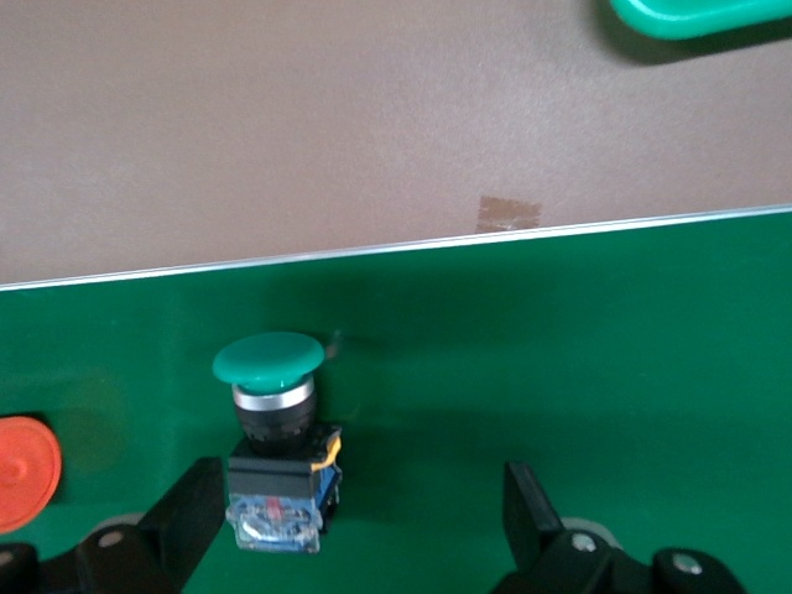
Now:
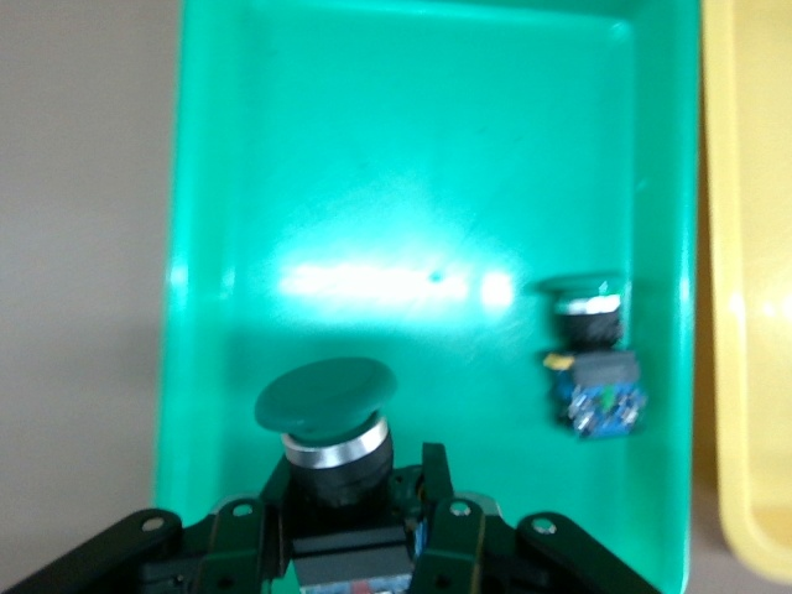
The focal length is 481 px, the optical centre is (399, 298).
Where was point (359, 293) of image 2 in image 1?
out of view
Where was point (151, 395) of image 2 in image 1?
out of view
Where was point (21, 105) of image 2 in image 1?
out of view
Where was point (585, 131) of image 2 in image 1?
out of view
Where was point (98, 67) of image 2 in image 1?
out of view
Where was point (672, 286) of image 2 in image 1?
out of view
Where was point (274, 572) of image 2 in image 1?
on the gripper
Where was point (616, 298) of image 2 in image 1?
out of view
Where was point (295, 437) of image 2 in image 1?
moved
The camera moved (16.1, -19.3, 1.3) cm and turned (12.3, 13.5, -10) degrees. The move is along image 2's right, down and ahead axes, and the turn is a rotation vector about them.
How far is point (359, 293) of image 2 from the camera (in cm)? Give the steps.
In image 1: out of view, so can't triangulate
Depth by eye ≈ 24.7 cm
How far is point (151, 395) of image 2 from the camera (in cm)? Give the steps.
In image 1: out of view, so can't triangulate
Depth by eye ≈ 23.7 cm
